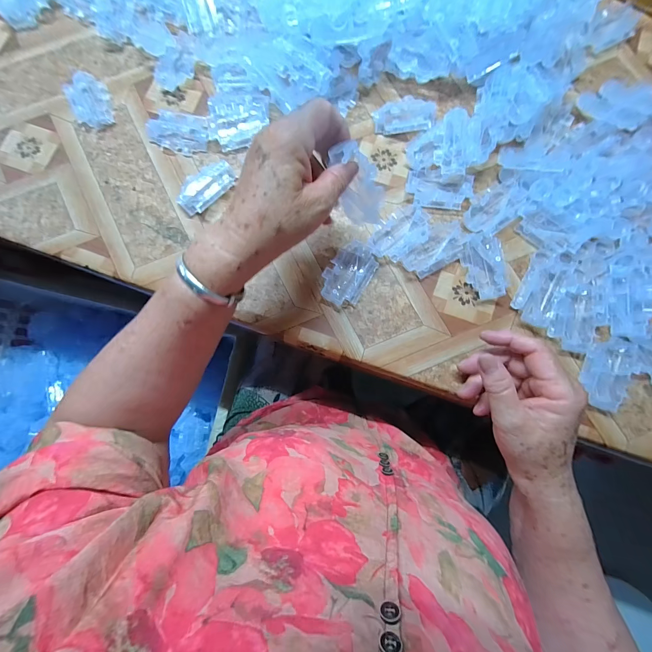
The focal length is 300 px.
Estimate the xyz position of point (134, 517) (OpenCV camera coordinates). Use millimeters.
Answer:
(-110, 110, 173)

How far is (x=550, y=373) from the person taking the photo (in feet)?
0.773

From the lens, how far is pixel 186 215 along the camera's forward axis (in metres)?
0.332

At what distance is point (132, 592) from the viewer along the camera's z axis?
5.66 inches

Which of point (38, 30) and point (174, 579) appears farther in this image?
point (38, 30)

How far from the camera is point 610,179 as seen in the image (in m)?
0.319

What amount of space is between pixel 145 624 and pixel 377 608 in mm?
116

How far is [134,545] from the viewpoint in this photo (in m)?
0.169

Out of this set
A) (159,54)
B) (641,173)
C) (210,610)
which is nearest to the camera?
(210,610)

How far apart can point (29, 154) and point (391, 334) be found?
0.458 m

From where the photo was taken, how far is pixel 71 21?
0.370 m

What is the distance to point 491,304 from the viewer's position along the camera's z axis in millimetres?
313

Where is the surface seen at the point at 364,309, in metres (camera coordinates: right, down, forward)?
(0.040, -0.018, 0.315)

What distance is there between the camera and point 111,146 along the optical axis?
348 millimetres

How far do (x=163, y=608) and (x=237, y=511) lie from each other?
0.069 metres

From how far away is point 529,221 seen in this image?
320 mm

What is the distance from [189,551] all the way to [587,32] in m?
0.636

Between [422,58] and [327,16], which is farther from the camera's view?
[422,58]

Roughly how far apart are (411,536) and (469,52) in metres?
0.473

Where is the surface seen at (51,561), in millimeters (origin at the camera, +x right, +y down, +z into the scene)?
(-131, 112, 143)

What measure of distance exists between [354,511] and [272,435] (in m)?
0.098

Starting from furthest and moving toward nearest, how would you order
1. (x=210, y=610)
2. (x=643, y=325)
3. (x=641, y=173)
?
1. (x=641, y=173)
2. (x=643, y=325)
3. (x=210, y=610)
